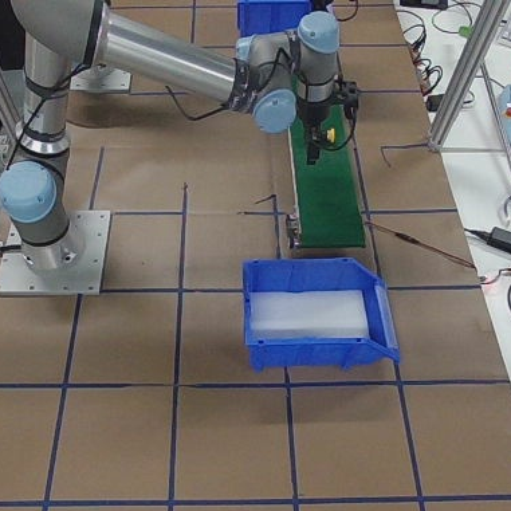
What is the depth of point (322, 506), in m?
0.939
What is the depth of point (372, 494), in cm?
95.0
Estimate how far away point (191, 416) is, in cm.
103.0
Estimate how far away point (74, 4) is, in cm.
72.1
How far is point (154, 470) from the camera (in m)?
0.976
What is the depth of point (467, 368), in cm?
107.3
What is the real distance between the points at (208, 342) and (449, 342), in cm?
53.9
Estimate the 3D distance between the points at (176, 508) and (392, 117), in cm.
124.4
